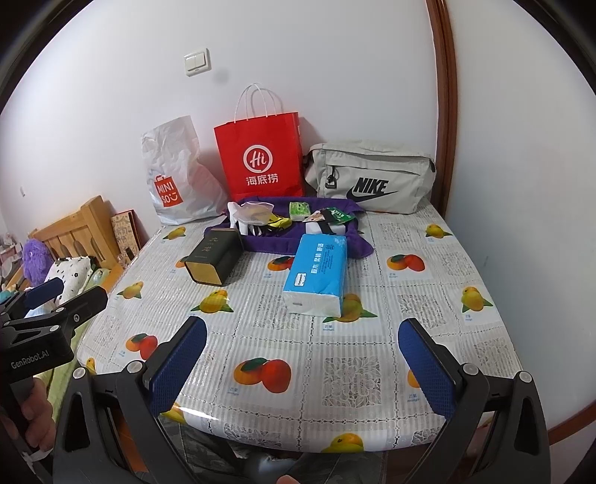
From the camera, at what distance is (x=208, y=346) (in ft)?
1.08

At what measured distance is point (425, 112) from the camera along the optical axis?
0.59m

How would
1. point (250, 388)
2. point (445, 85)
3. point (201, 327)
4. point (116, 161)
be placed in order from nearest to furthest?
point (201, 327) < point (250, 388) < point (445, 85) < point (116, 161)

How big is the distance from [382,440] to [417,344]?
221mm

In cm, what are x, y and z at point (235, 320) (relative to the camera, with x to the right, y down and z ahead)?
(-11.5, 11.5, 37.1)

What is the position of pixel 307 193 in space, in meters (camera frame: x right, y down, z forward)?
(0.015, -0.193, 0.718)

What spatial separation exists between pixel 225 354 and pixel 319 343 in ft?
0.48

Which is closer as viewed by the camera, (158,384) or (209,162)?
(158,384)

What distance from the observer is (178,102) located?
1.897ft

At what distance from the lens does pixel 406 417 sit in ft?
0.70

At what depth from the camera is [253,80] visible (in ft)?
1.82

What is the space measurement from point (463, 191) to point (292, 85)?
25.28 inches

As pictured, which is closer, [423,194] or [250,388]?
[250,388]

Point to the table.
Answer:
(373, 342)

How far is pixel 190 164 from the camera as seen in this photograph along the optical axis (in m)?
0.55

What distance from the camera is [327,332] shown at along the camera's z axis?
1.112ft

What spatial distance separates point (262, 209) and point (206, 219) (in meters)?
0.22

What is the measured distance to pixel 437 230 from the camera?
530 millimetres
